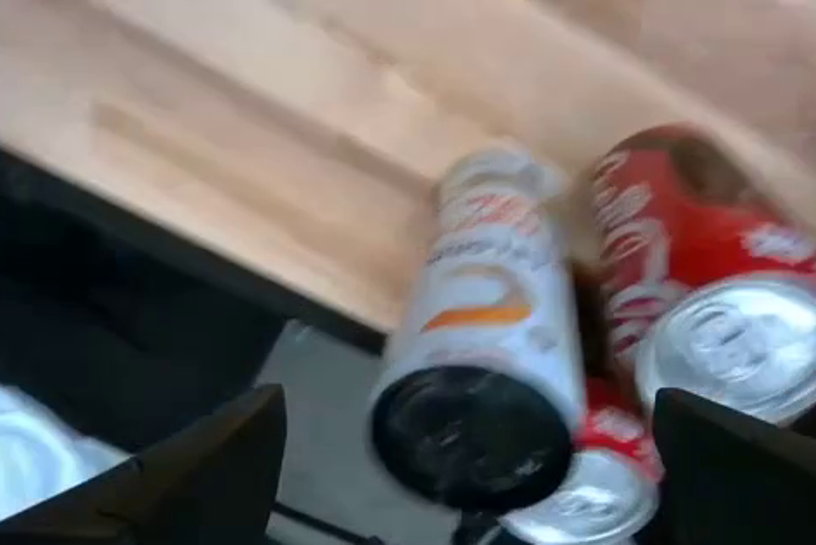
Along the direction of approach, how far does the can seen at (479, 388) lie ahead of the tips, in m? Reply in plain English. The remaining forward travel before the fingers are even with the can seen at (479, 388) is 0.028 metres.
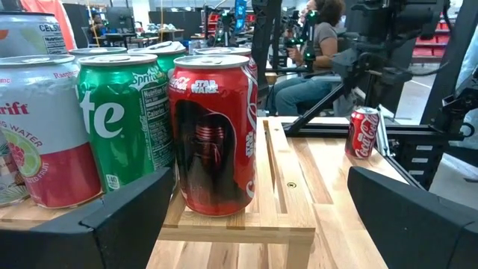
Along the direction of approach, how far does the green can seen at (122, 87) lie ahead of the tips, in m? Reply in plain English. The remaining forward travel before the fingers are even with the green can seen at (122, 87) is 0.062 metres.
